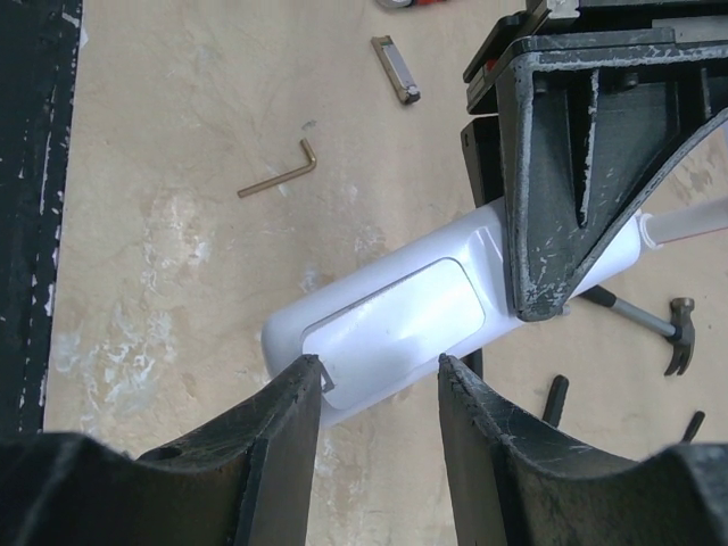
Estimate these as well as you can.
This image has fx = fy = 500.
The distance from the camera to pixel (x=636, y=48) is 5.6 in.
Between pixel (x=357, y=77) and pixel (x=182, y=411), the one lying at greater depth is pixel (x=357, y=77).
Pixel (x=395, y=431) is more remote from the camera than pixel (x=48, y=281) by 2.5 in.
From where the picture was taken, pixel (x=92, y=59) is about 11.7 in away.
